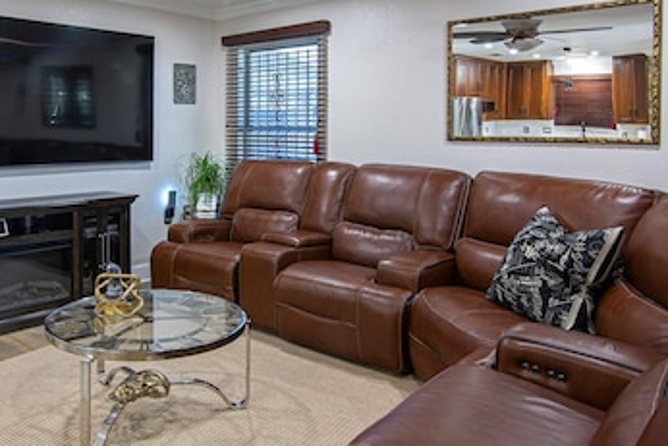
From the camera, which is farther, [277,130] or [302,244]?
[277,130]

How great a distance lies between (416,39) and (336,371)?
94.7 inches

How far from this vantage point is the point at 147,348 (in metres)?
2.41

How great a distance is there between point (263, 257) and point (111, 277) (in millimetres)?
1439

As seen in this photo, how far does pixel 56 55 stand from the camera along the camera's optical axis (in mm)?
4537

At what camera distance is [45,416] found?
281 centimetres

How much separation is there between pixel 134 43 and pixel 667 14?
3.66 metres

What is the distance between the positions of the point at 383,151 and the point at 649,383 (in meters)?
3.21

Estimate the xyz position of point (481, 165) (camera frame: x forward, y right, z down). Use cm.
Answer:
(447, 94, -39)

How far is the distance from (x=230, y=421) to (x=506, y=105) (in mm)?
2685

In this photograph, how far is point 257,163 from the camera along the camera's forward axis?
16.7ft

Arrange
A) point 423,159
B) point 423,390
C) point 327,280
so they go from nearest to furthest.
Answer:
point 423,390, point 327,280, point 423,159

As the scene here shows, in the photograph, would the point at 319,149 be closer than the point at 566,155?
No

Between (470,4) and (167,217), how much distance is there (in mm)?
2983

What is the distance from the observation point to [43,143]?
452 cm

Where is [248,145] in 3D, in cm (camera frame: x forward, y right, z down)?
(570, -78, -69)

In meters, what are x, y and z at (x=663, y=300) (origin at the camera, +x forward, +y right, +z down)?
(2.73, 1.23, 0.29)

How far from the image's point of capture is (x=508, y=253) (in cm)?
342

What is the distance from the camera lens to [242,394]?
3.20m

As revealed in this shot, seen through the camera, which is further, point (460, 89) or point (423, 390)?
point (460, 89)

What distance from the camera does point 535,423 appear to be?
1934 mm

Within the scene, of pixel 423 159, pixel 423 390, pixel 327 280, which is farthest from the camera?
pixel 423 159

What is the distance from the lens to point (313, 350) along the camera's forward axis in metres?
3.96
